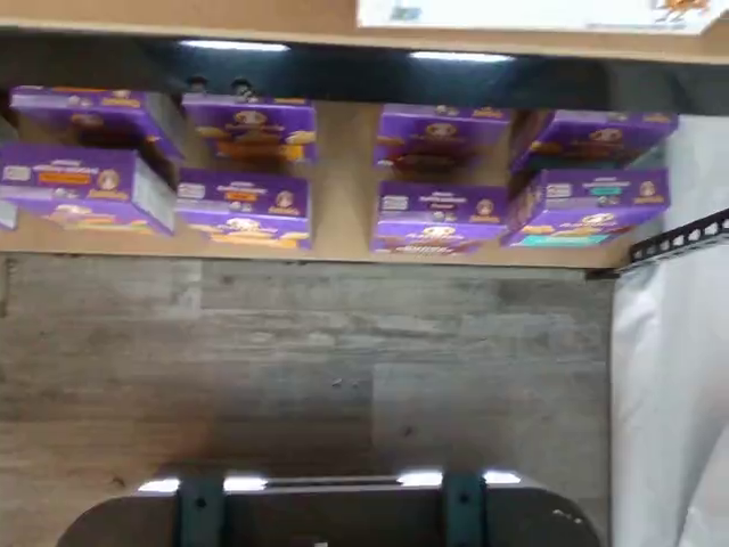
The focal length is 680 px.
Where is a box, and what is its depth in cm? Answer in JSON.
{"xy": [236, 207], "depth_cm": 73.2}
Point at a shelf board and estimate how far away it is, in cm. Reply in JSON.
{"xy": [345, 179], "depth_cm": 95.5}
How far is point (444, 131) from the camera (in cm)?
79.6
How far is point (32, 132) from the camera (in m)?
0.934
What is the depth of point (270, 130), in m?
0.826
